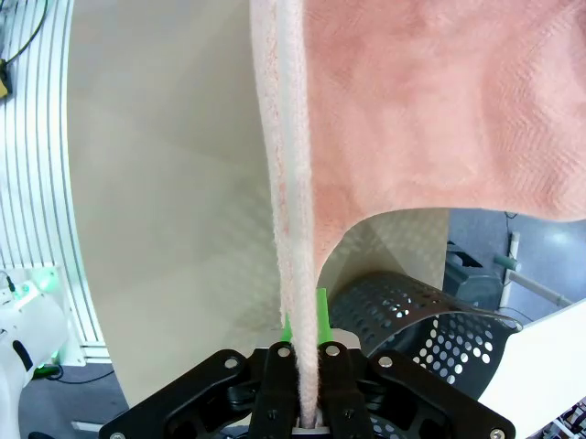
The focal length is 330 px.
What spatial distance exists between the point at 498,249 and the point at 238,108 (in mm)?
1747

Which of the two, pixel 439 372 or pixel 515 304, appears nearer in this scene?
pixel 439 372

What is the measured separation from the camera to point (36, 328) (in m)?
0.476

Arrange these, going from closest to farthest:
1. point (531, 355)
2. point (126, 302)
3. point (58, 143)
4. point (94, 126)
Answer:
point (94, 126), point (126, 302), point (58, 143), point (531, 355)

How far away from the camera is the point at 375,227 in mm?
508

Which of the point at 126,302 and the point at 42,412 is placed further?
the point at 42,412

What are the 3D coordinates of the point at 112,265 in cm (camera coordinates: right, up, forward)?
(-27.4, -6.0, 44.6)

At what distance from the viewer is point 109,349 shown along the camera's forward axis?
47.4cm

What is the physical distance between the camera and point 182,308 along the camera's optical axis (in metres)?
0.481

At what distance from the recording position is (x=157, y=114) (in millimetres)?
413

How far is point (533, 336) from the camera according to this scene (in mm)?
675

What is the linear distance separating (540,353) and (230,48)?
41.04 inches

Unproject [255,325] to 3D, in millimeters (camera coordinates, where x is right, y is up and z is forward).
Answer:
(-61, -157, 508)

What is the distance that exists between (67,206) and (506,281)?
2.063 meters

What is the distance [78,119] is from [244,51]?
25.8cm

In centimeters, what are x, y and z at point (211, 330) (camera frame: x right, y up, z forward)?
(-13.0, -16.6, 49.8)

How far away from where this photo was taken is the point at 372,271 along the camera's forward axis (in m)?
0.524

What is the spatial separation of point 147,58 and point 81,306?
1.674 feet

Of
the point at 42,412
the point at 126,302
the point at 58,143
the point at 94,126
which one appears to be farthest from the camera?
the point at 42,412

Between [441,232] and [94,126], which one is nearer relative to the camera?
[94,126]

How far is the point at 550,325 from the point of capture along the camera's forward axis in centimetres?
68.7

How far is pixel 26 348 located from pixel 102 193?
329 millimetres

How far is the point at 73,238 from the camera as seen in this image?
554 mm
